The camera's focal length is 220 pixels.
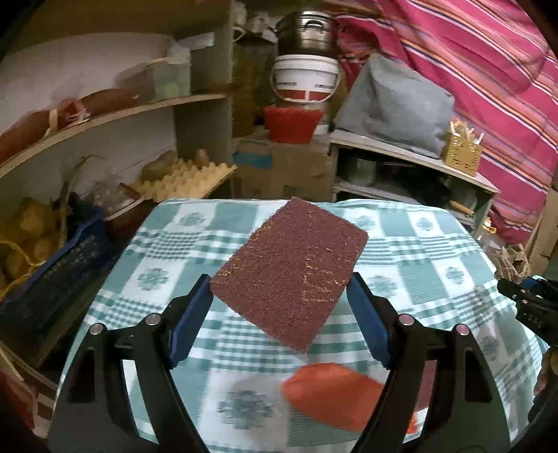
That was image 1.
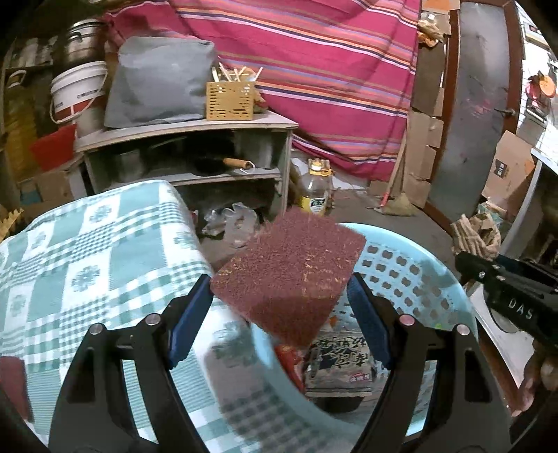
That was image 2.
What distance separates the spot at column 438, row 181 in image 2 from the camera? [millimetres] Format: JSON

{"estimate_mm": 1202}

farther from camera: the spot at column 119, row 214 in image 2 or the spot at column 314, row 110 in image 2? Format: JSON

{"estimate": "spot at column 314, row 110 in image 2"}

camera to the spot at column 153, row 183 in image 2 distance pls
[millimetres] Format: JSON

{"estimate_mm": 360}

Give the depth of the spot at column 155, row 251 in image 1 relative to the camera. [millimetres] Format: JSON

{"estimate_mm": 302}

